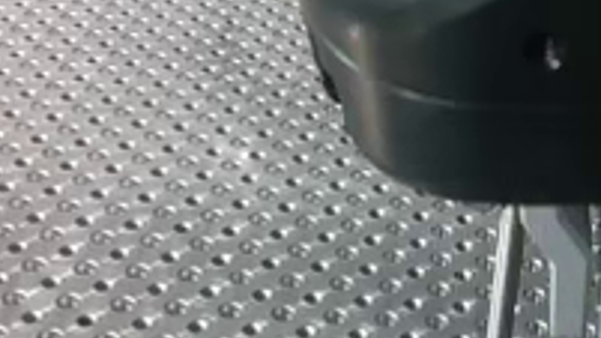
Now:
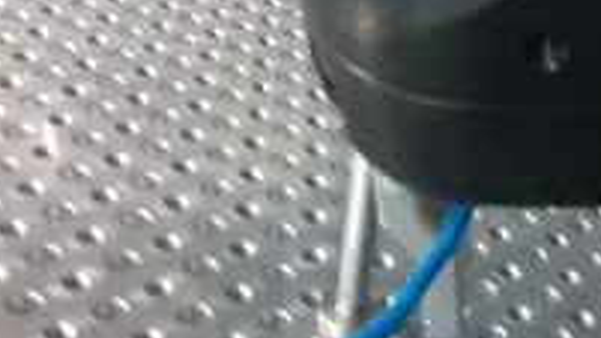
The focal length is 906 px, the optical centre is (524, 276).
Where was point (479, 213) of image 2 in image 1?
[594, 328]
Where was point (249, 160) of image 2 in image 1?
[409, 287]
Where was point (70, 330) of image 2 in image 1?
out of view
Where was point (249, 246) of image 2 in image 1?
out of view
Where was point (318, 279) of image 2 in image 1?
out of view
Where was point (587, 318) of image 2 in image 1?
out of view
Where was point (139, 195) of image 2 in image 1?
[327, 328]
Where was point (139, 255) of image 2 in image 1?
out of view
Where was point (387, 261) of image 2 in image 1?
out of view
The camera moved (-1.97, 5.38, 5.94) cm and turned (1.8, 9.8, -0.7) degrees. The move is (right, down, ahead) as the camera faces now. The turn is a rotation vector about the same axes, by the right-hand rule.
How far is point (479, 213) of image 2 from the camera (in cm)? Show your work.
Match in image 1: (594, 328)
Lens distortion: small
Corrected for the turn = (594, 328) rotated by (-1.8, -9.8, 0.7) degrees = (438, 357)
Parallax in y = 357 - 213 = 144 px
Pixels from centre = 357 - 276 = 81 px
Depth = (focal length * move down - pixels from centre * move ahead) / parallax = (906 * 5.38 - 81 * 5.94) / 144 = (4874.28 - 481.14) / 144 = 4393.14 / 144 = 30.5 cm
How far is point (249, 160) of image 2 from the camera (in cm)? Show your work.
Match in image 1: (409, 287)
Lens distortion: small
Corrected for the turn = (409, 287) rotated by (-1.8, -9.8, 0.7) degrees = (246, 314)
Parallax in y = 314 - 160 = 154 px
Pixels from centre = 314 - 276 = 38 px
Depth = (focal length * move down - pixels from centre * move ahead) / parallax = (906 * 5.38 - 38 * 5.94) / 154 = (4874.28 - 225.72) / 154 = 4648.56 / 154 = 30.2 cm
